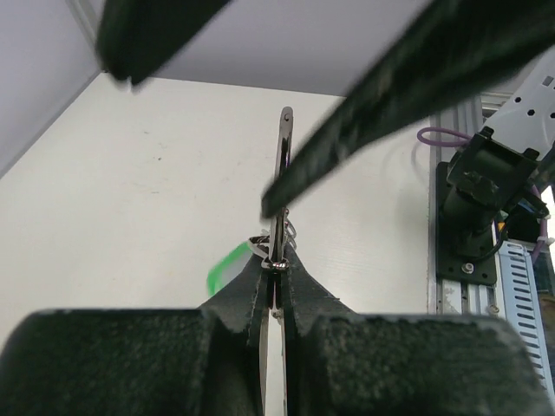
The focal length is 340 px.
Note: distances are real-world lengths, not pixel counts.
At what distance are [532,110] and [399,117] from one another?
0.377 metres

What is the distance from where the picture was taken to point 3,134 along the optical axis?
0.605 m

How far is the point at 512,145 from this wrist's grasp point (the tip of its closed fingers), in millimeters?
326

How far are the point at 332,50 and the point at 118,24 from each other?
66.0 cm

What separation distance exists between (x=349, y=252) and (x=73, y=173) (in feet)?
1.560

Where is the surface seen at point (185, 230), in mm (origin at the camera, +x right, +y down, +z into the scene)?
(-135, 28, 494)

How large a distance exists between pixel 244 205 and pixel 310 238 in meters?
0.115

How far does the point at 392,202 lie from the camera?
502mm

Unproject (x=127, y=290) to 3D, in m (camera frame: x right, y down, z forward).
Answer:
(-0.199, 0.105, 0.446)

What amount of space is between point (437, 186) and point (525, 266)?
153 millimetres

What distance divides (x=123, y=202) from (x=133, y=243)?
84mm

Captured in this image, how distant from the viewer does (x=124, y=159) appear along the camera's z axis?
58.7cm

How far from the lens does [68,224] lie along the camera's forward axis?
51.4 cm

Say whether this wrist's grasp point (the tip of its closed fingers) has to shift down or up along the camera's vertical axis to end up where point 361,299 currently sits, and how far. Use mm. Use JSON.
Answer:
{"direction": "down", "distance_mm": 91}

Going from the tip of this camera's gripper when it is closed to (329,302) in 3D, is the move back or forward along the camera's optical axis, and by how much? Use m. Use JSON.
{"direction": "back", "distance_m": 0.064}

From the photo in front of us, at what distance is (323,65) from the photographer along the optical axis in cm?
67.6

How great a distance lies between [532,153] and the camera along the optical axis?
0.340m

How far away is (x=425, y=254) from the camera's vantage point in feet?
1.473

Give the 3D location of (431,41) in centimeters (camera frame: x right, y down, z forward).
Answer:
(2.1, -2.4, 4.7)

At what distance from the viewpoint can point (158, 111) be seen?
660 mm

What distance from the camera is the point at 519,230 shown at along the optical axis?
1.533ft

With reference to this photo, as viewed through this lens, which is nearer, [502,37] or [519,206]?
[502,37]

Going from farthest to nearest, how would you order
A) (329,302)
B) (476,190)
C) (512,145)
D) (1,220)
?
1. (1,220)
2. (476,190)
3. (512,145)
4. (329,302)

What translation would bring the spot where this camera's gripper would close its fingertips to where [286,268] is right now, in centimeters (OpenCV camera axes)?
(0.3, 0.1, -3.6)

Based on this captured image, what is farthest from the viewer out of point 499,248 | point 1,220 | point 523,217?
point 1,220

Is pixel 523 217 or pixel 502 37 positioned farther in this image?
pixel 523 217

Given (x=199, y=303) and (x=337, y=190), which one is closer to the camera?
(x=199, y=303)
